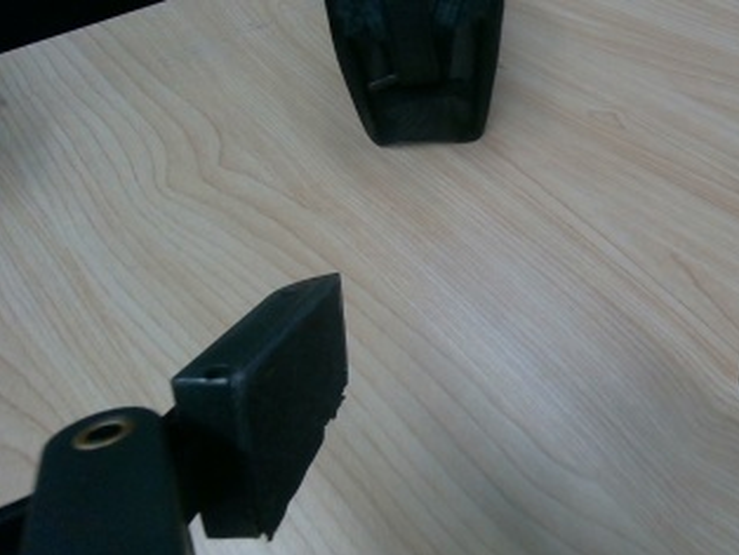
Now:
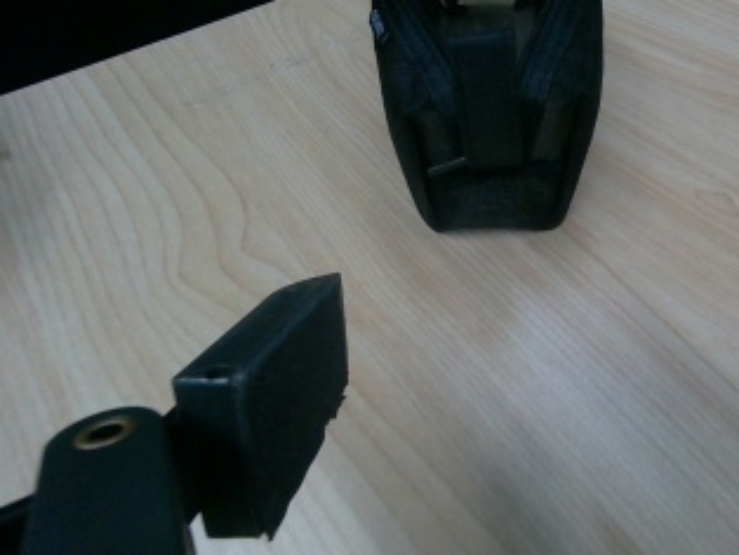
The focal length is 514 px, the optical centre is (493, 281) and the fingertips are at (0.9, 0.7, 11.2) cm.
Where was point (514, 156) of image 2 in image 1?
[433, 71]
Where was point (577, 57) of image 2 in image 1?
out of view
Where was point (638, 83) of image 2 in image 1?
[547, 35]
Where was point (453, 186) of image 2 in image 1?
[390, 103]
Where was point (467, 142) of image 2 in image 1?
[396, 60]
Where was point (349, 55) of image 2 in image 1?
[304, 19]
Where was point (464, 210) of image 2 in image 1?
[401, 126]
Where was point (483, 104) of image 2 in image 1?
[405, 26]
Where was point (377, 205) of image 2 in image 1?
[332, 130]
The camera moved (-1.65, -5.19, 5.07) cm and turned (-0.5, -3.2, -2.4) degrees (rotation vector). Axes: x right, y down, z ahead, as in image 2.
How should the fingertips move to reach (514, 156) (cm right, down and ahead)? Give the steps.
In image 1: (433, 71)
Lens distortion: small
Corrected for the turn = (433, 71) rotated by (0.5, 3.2, 2.4) degrees = (471, 65)
Disparity in y = 65 - 156 = -91 px
Pixels from centre = 65 - 281 = -216 px
Depth = (focal length * move down - pixels from centre * move ahead) / disparity = (514 * (-5.19) - (-216) * 5.07) / (-91) = (-2667.66 - (-1095.12)) / (-91) = -1572.54 / (-91) = 17.3 cm
Right of the camera = (x - centre x) * depth / focal length = (514 - 493) * 17.3 / 514 = 0.7 cm
Down from the camera = (y - centre y) * depth / focal length = (156 - 281) * 17.3 / 514 = -4.2 cm
Offset = (right, down, depth) - fingertips = (0.7, -4.2, 17.3) - (0.9, 0.7, 11.2) = (-0.2, -4.9, 6.1) cm
Between the fingers? no
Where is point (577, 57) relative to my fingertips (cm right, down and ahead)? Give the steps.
In image 1: out of view, so can't triangulate
Depth by eye: about 16.7 cm
Right of the camera = (x - centre x) * depth / focal length = (577 - 493) * 16.7 / 514 = 2.7 cm
Down from the camera = (y - centre y) * depth / focal length = (57 - 281) * 16.7 / 514 = -7.3 cm
Offset = (right, down, depth) - fingertips = (2.7, -7.3, 16.7) - (0.9, 0.7, 11.2) = (1.8, -8.0, 5.5) cm
Between the fingers? no
